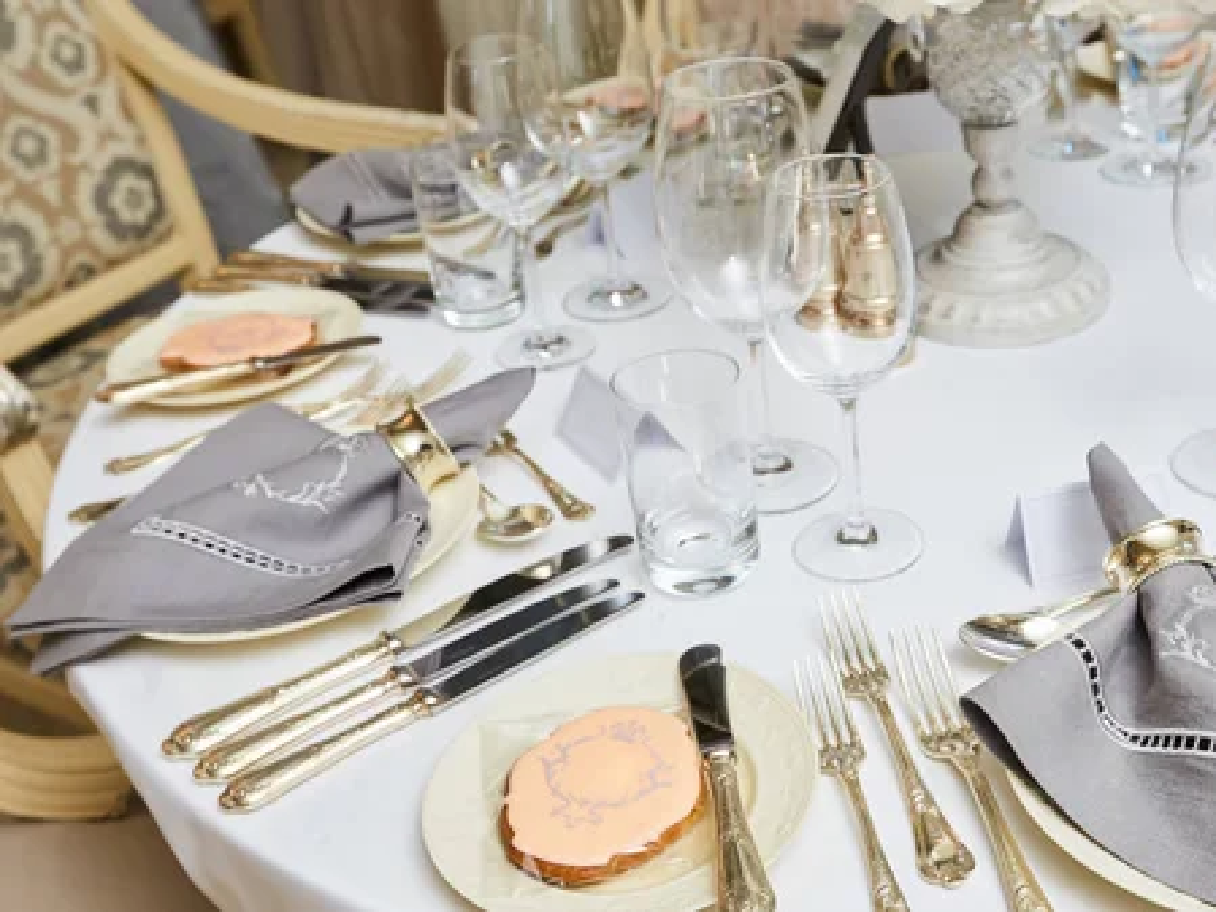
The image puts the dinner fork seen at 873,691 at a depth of 82.6 cm.
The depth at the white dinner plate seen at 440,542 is 92.0 cm.
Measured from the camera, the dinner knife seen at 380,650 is 86.3 cm away.
